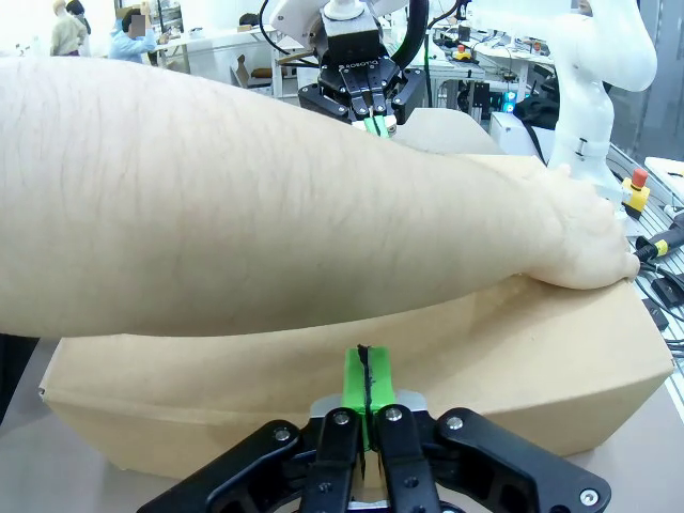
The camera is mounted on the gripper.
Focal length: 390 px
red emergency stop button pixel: (639, 184)
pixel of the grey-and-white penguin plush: not found
